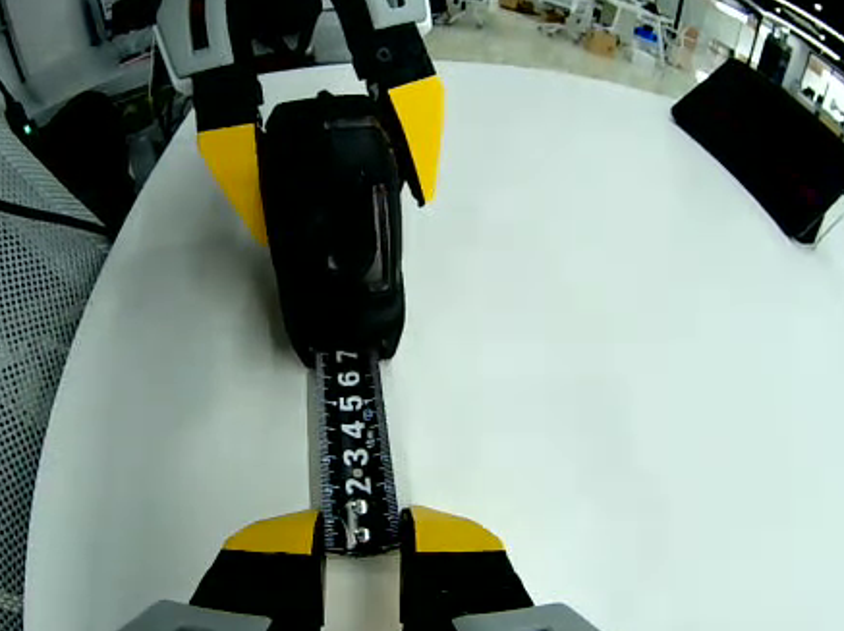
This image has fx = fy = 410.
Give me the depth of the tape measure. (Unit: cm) 13.0 cm
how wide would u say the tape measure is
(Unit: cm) 2.2 cm
